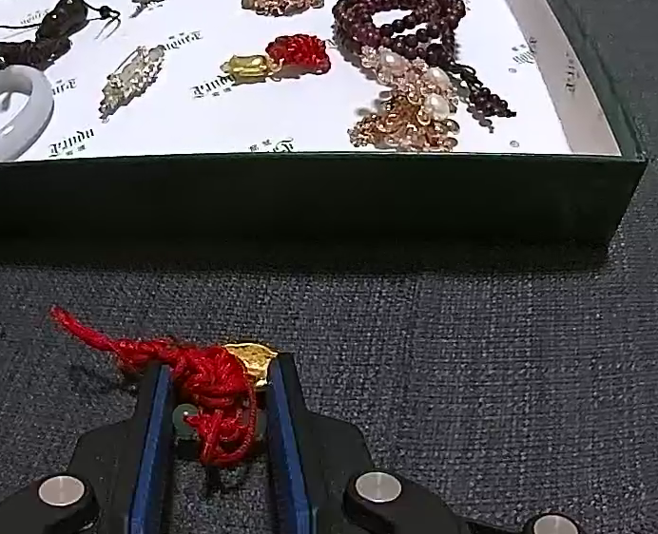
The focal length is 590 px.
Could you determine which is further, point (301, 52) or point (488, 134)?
point (301, 52)

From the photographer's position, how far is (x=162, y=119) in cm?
20.5

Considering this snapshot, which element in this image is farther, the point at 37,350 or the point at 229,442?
the point at 37,350

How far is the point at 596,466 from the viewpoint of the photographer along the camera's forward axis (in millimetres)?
125

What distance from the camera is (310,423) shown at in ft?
0.33

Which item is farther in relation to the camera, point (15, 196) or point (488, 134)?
point (488, 134)

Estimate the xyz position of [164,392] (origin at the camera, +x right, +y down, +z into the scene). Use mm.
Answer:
(-30, 24, 104)

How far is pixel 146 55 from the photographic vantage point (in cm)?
22.5

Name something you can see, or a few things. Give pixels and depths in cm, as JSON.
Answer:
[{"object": "white floor", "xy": [178, 126], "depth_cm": 20.2}]

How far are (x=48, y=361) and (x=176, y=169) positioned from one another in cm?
6.4

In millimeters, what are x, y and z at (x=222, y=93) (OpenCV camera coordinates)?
(-40, -66, 212)

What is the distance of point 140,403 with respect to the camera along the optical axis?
0.10 m

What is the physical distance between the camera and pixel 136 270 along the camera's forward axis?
16.4 cm

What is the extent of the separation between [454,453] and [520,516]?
2.2 centimetres

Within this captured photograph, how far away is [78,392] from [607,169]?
14.8cm

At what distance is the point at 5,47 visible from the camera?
0.734 feet

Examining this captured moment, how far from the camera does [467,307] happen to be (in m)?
0.15

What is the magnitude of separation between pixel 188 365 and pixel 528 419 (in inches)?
3.21
